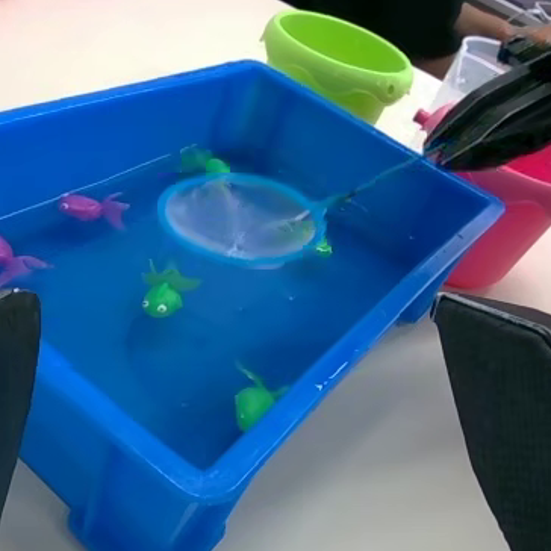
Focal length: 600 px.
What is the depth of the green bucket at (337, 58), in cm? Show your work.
Actual size ≈ 10.8 cm
Endpoints: (272, 20), (402, 96)
Size in the image = √((402 − 272)² + (96 − 20)²) = 151 px
Depth = focal length × actual size ÷ size in the image = 600 × 10.8 ÷ 151 = 42.9 cm
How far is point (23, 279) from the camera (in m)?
0.284
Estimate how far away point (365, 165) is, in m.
0.371
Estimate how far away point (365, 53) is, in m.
0.483
